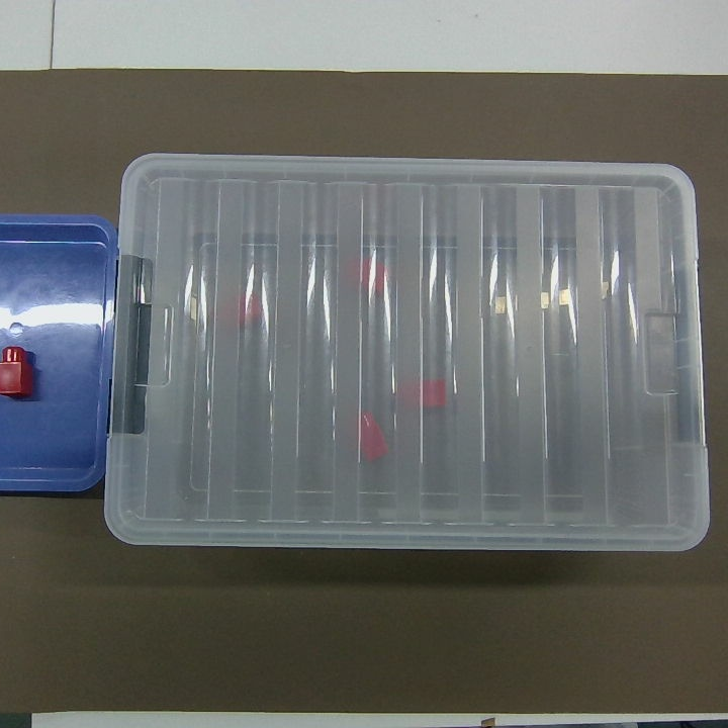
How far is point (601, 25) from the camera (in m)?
0.91
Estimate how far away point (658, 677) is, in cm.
81.4
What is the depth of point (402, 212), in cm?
70.0
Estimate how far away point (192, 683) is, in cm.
81.3
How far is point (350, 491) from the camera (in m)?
0.67
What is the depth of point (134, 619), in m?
0.82
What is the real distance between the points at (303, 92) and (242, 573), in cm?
61.0
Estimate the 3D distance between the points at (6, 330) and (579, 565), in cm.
75.7
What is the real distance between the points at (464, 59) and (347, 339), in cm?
45.5
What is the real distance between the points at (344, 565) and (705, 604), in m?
0.43
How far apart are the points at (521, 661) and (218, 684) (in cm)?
35.7
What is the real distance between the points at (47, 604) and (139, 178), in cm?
50.6
